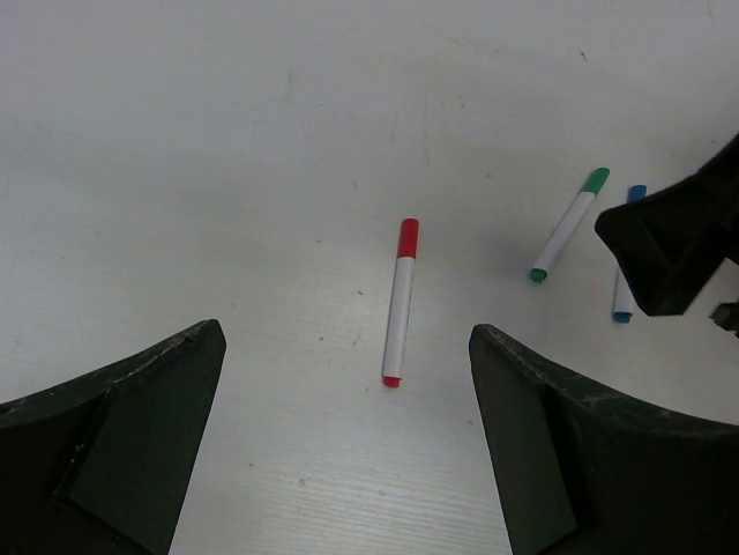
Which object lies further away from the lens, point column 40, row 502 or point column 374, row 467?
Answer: point column 374, row 467
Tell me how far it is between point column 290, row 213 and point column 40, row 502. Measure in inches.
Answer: 10.7
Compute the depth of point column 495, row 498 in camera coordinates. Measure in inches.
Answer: 12.5
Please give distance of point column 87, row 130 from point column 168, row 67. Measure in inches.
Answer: 2.9
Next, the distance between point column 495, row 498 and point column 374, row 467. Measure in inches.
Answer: 3.6
